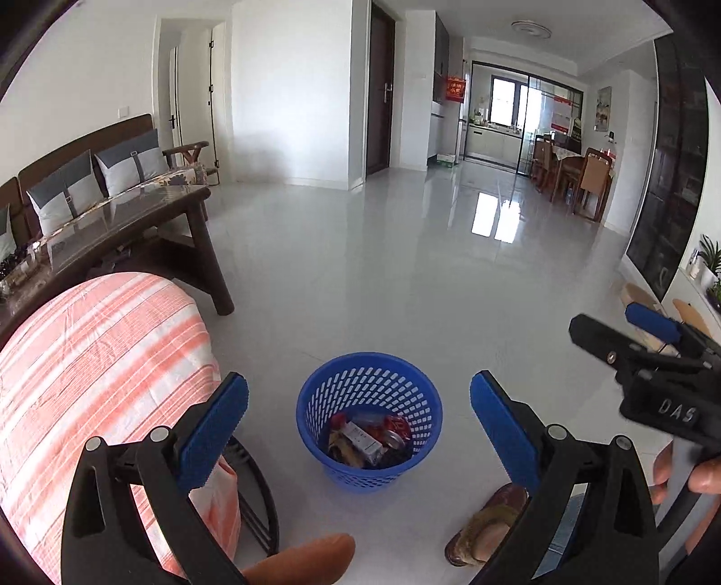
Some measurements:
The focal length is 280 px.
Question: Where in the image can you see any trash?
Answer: (367, 439)

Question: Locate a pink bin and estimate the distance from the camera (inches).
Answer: There isn't a pink bin in this view.

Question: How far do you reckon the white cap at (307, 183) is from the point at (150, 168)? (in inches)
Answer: This photo doesn't show any white cap.

